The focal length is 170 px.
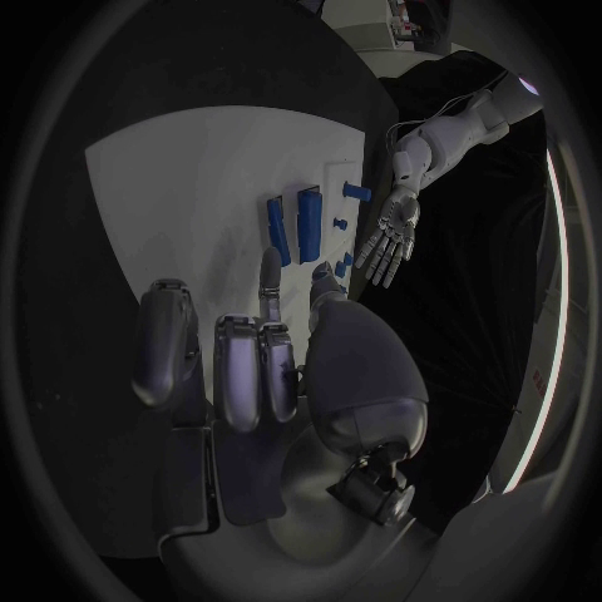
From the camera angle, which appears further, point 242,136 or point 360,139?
point 360,139

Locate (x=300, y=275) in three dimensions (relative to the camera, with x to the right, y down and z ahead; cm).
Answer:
(0.6, -3.0, 25.2)

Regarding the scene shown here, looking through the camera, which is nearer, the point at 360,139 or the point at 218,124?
the point at 218,124

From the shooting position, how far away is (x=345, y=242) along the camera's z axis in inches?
14.29

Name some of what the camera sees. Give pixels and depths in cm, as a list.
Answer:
- white board [174, 188]: 9.3 cm

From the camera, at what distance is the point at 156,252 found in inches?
3.83

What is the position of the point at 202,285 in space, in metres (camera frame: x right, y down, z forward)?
(-0.085, -0.011, 0.139)

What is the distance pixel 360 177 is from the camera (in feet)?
1.086

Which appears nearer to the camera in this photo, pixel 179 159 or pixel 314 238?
pixel 179 159

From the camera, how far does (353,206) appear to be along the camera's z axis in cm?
33.8

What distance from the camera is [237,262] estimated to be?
0.164 meters

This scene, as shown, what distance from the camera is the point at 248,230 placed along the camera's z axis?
161 mm

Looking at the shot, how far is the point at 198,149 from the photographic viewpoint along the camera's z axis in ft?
0.314

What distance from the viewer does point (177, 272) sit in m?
0.116

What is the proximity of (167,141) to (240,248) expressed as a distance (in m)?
0.102

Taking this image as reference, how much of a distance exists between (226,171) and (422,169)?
42.7 cm

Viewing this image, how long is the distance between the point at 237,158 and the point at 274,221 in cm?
5.8

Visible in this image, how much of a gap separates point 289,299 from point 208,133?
0.613ft
